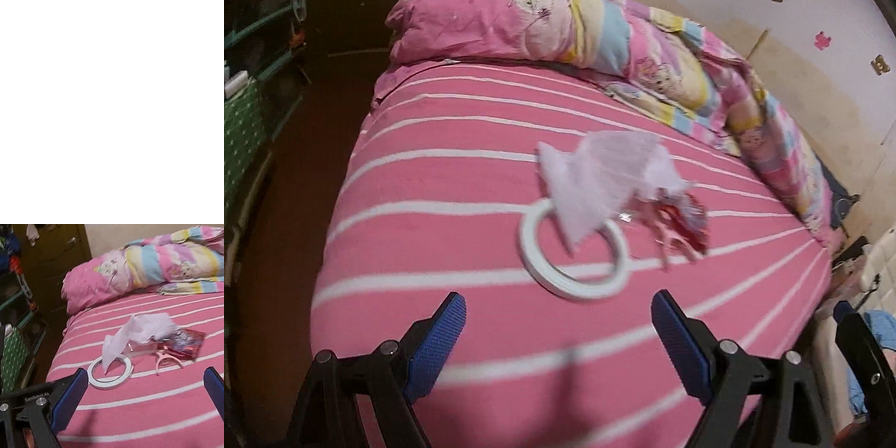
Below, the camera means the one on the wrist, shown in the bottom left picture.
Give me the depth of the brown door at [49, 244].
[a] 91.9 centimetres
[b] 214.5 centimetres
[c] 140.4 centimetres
[c] 140.4 centimetres
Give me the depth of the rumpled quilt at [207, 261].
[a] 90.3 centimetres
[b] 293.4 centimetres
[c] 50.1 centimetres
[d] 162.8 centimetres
[c] 50.1 centimetres
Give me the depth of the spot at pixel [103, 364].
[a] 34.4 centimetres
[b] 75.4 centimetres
[a] 34.4 centimetres
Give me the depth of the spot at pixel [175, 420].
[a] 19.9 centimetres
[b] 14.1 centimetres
[a] 19.9 centimetres
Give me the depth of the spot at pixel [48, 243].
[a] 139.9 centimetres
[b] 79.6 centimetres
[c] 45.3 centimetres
[a] 139.9 centimetres
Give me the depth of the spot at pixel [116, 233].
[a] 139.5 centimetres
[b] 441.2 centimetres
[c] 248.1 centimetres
[a] 139.5 centimetres
